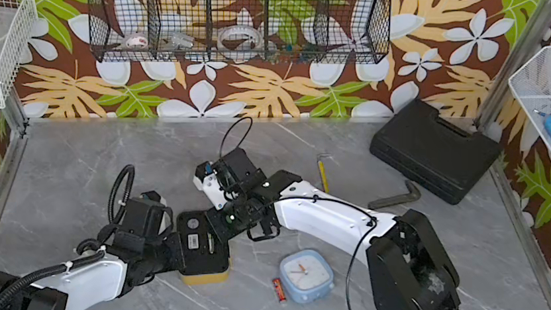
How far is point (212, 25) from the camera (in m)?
1.013
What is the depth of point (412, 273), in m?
0.601
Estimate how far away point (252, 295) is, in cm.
94.1
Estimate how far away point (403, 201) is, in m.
1.080
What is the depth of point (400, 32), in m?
1.069
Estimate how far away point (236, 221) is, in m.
0.851
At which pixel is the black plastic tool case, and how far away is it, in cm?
(450, 158), 110.4 cm
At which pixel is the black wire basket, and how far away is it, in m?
(215, 5), 0.984 m
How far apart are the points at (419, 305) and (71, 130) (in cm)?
93.6
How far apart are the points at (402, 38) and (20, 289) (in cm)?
93.0
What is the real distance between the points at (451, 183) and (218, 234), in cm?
52.7
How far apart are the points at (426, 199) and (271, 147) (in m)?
0.374
